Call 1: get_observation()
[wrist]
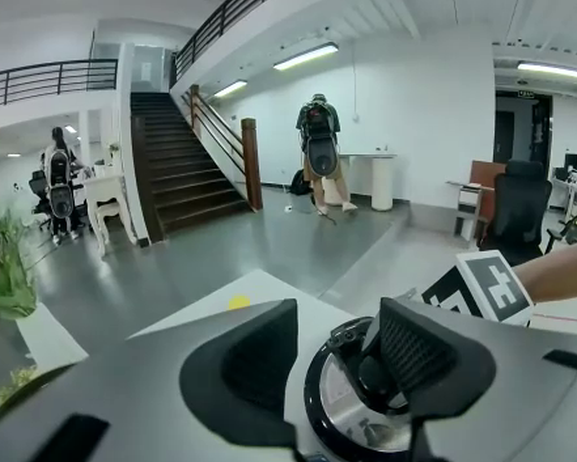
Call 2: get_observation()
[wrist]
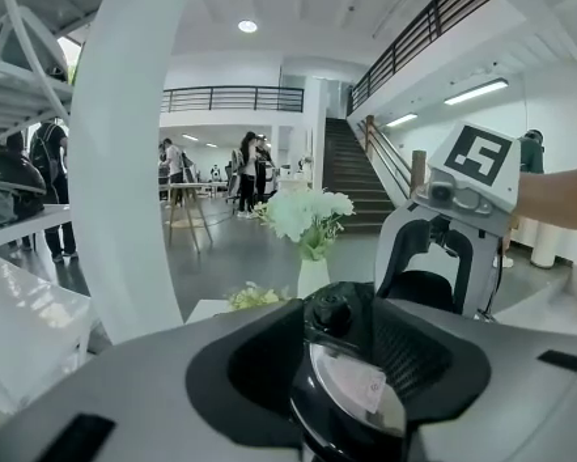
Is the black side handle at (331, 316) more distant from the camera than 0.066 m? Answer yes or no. yes
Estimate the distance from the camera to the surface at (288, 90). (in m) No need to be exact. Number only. 5.3
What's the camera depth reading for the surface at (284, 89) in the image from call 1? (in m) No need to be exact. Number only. 3.2
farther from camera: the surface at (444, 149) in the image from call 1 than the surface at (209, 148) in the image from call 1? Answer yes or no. no
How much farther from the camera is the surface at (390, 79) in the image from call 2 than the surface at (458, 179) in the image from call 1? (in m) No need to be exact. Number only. 0.7
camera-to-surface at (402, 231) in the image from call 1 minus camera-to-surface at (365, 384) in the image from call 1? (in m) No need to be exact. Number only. 2.1
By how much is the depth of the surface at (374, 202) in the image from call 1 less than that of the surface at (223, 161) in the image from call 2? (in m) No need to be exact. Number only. 3.5
